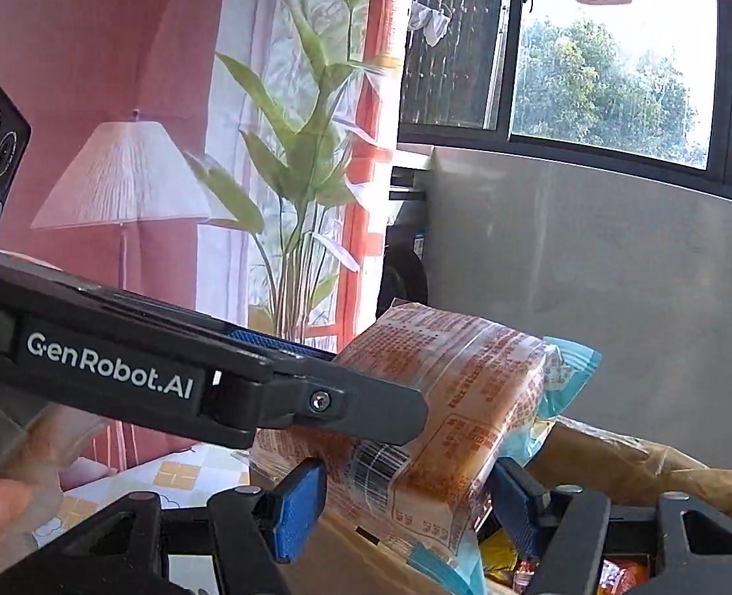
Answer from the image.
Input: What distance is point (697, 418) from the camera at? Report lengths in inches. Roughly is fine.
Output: About 45 inches
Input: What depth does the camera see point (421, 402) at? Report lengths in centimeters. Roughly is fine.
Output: About 12 centimeters
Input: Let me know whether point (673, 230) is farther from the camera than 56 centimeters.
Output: Yes
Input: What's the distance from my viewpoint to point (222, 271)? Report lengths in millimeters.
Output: About 648 millimeters
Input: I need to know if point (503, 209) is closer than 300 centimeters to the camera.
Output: Yes
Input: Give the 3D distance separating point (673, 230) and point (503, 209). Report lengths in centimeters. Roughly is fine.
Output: About 51 centimeters
